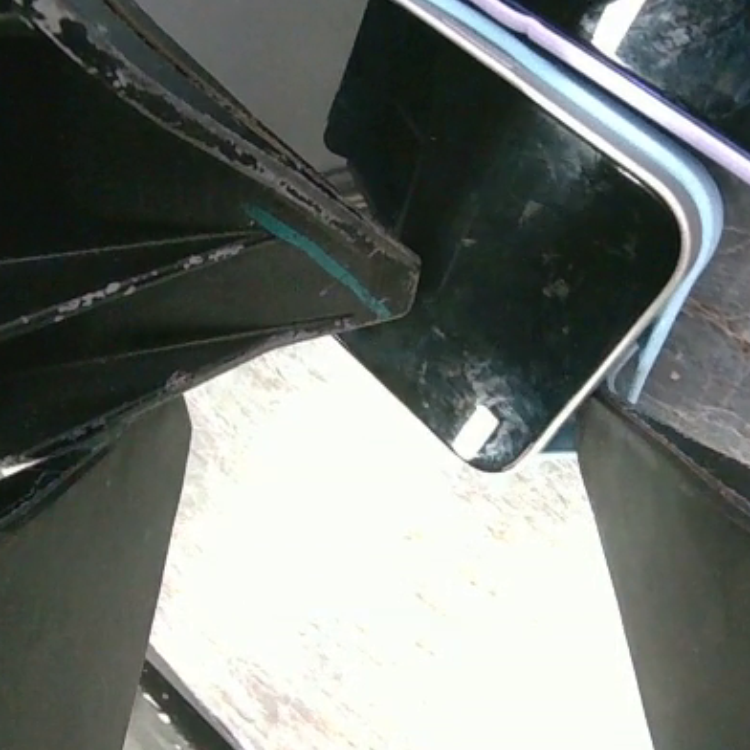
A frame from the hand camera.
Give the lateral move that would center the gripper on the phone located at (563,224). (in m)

0.030 m right.

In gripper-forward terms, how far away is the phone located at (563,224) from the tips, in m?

0.009 m.

